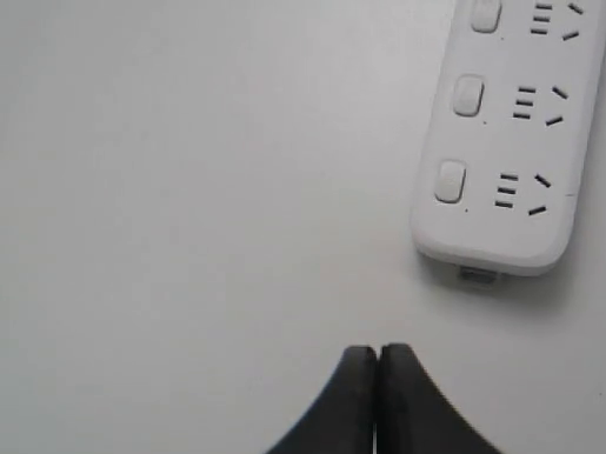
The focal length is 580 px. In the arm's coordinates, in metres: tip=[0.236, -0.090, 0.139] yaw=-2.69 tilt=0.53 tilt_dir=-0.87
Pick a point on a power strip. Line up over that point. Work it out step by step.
Power strip: pixel (500, 171)
Where the gripper would land: (425, 374)
Error right in the picture ≈ 0.036 m
Error up in the picture ≈ 0.090 m
Picture right, in the arm's axes = (cos(yaw), sin(yaw)) = (cos(-2.69), sin(-2.69)) = (-0.900, -0.436)
Picture up, in the arm's axes = (-sin(yaw), cos(yaw)) = (0.436, -0.900)
Move = error right × picture right + error up × picture up = 0.036 × (-0.900, -0.436) + 0.090 × (0.436, -0.900) = (0.007, -0.097) m
Goal = tip + move = (0.236, -0.090) + (0.007, -0.097) = (0.243, -0.187) m
Distance to move = √(0.007² + (-0.097)²) = 0.097 m
Lined up before moving (within 0.02 m)? 0.097 ≥ 0.02, so no
